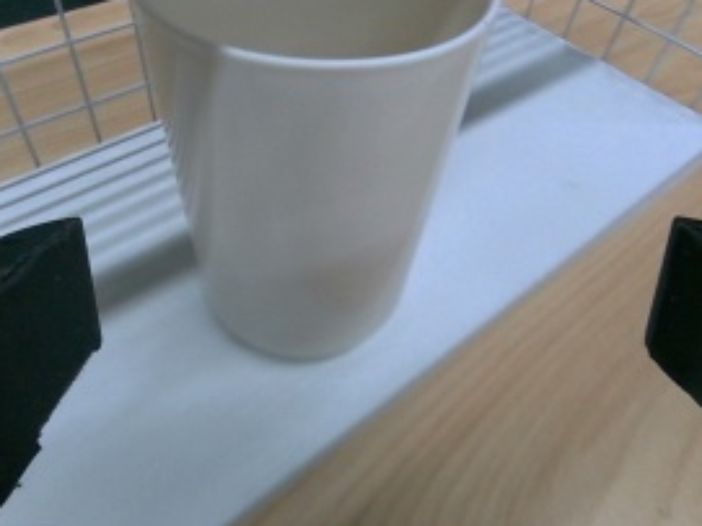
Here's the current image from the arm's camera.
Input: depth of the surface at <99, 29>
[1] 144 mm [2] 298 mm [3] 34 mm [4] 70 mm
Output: [2]
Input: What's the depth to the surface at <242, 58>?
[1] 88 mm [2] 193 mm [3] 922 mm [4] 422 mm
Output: [1]
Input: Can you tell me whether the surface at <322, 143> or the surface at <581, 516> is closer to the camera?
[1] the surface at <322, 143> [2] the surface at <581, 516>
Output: [1]
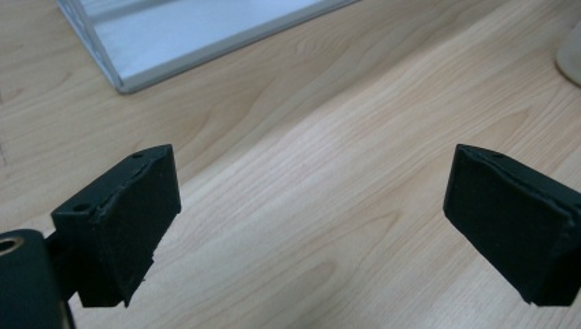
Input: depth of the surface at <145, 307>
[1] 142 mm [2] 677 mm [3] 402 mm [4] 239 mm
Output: [1]
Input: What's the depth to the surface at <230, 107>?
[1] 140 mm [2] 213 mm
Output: [2]
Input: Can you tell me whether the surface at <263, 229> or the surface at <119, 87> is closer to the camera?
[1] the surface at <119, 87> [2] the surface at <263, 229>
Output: [2]
